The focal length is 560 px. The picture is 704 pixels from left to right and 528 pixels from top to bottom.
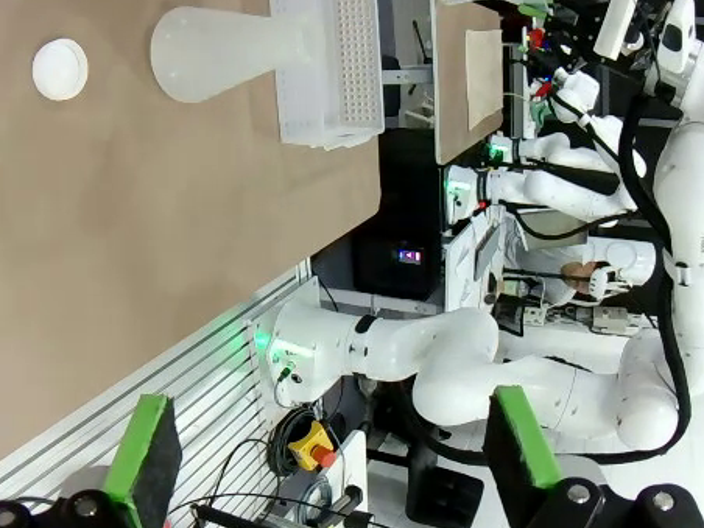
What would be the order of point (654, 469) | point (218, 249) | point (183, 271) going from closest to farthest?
point (183, 271), point (218, 249), point (654, 469)

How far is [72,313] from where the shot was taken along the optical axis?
466 mm

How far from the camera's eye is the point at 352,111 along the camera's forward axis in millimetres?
907

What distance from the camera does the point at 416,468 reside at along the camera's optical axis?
2.900 metres

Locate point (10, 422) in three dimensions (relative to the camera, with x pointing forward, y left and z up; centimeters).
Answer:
(40.6, 28.9, -13.7)

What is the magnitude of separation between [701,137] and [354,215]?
1.995 feet

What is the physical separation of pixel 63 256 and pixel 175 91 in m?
0.207

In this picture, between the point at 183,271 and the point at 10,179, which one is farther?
the point at 183,271

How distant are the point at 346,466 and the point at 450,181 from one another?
1110 millimetres

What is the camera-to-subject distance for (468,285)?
87.06 inches

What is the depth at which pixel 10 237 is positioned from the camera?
0.400 metres

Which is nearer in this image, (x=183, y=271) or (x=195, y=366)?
(x=183, y=271)

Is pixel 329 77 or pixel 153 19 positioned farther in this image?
pixel 329 77

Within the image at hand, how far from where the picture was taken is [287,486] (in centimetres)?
110.7

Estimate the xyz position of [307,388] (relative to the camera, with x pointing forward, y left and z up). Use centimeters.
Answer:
(103.6, 8.2, -23.3)

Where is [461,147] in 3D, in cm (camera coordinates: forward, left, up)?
(208.4, -41.8, 44.1)

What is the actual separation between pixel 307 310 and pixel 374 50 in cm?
47.8

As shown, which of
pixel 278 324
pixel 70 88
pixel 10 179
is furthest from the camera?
pixel 278 324

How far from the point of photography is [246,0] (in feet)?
2.129

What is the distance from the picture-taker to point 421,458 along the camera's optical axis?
2.952m

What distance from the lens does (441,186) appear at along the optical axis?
1967mm

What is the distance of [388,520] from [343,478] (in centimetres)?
201.3

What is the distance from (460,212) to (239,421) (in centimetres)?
129.0
